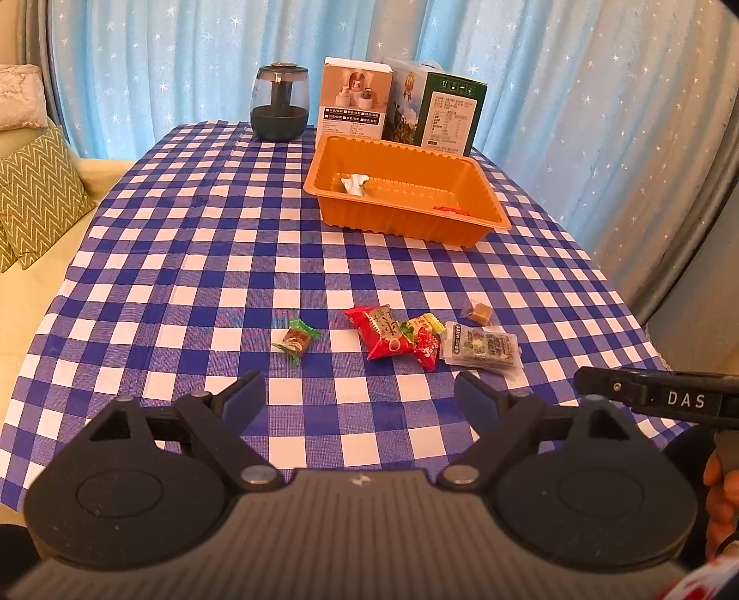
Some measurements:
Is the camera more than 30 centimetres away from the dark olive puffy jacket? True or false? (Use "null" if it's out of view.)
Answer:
null
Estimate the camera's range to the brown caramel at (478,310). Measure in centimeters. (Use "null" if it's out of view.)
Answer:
37.1 centimetres.
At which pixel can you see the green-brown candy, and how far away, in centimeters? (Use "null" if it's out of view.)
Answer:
(297,340), 30.3 centimetres
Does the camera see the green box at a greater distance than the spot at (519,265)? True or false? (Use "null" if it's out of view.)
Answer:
True.
